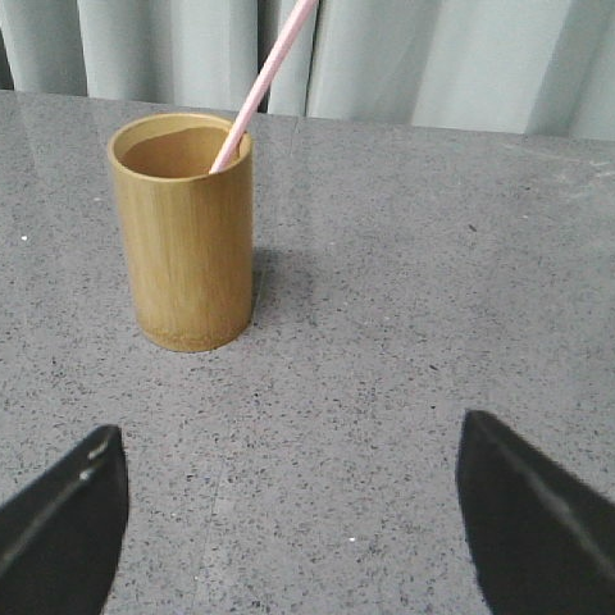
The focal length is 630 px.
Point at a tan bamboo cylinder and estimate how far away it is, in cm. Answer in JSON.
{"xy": [186, 231], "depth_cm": 34.3}
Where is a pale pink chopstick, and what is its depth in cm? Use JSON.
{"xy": [264, 80], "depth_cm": 35.4}
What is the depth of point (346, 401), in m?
0.39
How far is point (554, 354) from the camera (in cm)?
42.5
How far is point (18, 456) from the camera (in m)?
0.34
